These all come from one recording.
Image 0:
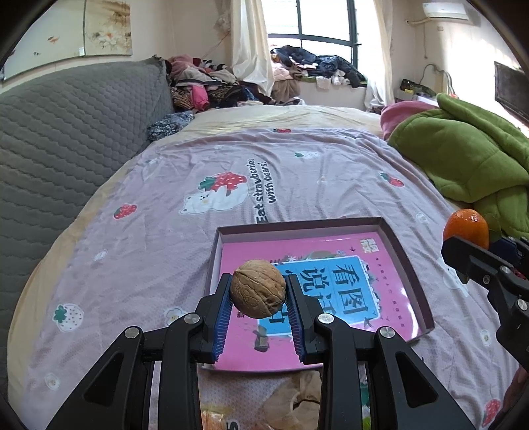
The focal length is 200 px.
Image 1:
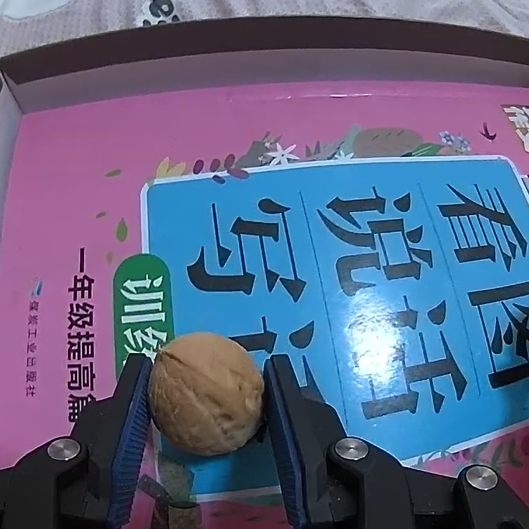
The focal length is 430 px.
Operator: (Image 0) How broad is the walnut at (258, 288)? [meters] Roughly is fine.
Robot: 0.03
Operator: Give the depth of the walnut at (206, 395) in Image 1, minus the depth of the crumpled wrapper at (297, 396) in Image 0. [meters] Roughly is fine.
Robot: -0.05
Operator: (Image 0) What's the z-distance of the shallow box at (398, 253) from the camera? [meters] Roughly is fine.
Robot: 0.28
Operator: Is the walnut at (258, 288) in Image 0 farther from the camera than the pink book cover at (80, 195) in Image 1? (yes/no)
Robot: No
